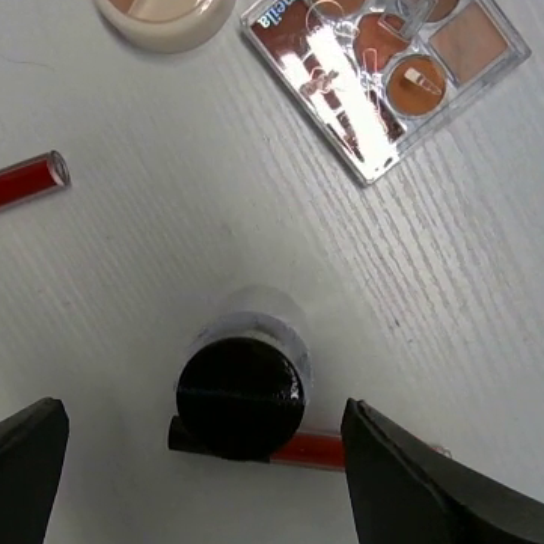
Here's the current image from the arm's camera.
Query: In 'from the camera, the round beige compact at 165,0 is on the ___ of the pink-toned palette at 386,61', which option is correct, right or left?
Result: Left
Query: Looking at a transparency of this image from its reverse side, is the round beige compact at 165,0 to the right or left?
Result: Right
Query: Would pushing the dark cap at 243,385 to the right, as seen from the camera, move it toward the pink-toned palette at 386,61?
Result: Yes
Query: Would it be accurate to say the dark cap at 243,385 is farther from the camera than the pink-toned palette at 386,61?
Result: No
